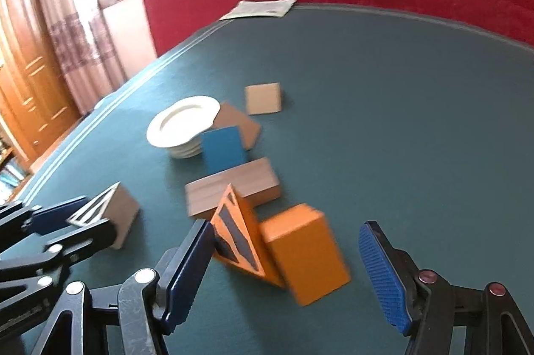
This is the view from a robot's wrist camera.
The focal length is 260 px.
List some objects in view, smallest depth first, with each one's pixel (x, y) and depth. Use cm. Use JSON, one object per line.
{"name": "orange triangular block", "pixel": [240, 244], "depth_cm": 11.4}
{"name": "orange rectangular block", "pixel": [299, 239], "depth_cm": 12.1}
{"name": "wooden rectangular block", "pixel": [256, 180], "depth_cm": 16.6}
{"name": "blue block", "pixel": [222, 149], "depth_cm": 18.5}
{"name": "brown wooden block", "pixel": [228, 115], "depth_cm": 20.5}
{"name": "white plate", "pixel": [177, 126], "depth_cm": 21.2}
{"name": "wooden cube", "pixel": [264, 98], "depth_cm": 23.6}

